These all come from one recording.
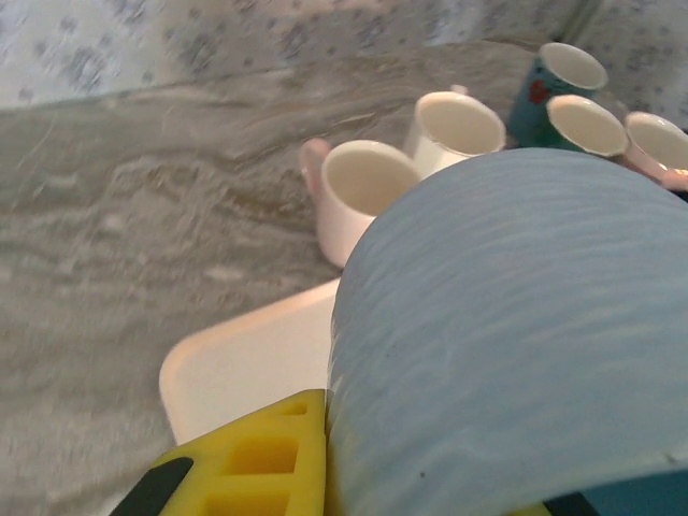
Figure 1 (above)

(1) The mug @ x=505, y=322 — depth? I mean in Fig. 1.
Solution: approximately 2.3 inches
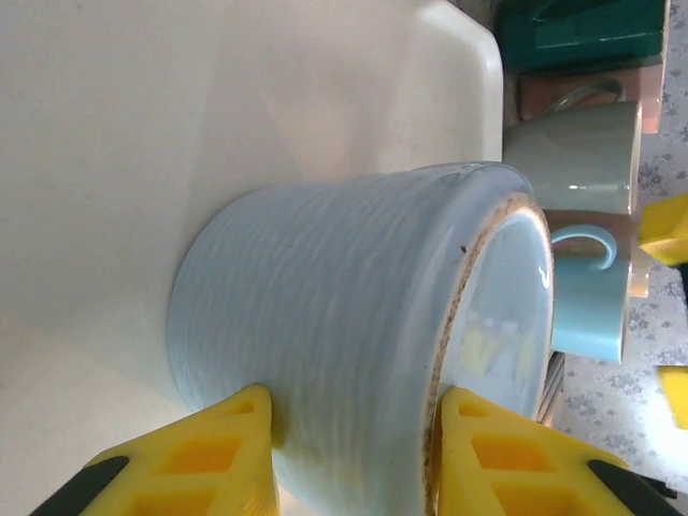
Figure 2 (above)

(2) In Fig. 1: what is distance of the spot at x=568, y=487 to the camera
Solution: approximately 1.8 inches
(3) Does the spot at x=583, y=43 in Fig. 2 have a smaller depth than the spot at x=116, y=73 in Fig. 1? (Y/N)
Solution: Y
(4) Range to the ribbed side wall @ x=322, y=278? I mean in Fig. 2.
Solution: approximately 3.5 inches
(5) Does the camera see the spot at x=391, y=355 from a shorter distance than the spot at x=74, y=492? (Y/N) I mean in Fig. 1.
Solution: Y
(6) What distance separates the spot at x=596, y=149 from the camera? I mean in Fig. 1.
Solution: approximately 15.5 inches
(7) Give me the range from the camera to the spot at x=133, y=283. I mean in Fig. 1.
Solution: approximately 13.9 inches
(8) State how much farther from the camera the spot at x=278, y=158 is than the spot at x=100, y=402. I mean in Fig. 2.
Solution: approximately 1.8 inches
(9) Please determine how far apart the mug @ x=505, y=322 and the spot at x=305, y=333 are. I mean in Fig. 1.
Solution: approximately 12.1 inches
